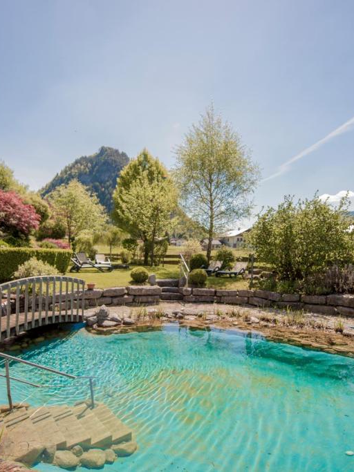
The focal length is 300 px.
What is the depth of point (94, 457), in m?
3.65
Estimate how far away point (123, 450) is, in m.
3.90
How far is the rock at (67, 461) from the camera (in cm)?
356.8
